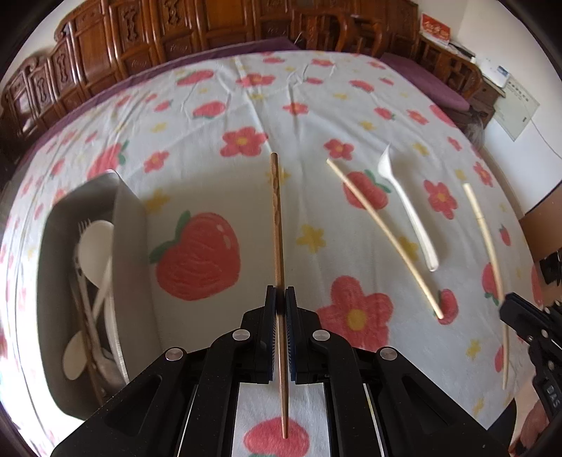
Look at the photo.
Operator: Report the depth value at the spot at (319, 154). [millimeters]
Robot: 218 millimeters
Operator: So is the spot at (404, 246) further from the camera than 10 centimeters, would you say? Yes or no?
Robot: yes
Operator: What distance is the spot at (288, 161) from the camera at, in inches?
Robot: 8.4 inches
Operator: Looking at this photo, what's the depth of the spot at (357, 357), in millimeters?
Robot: 70 millimeters
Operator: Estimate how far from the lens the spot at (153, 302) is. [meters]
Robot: 0.152 meters
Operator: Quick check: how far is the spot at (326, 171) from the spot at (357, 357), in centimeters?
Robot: 18.1 centimeters
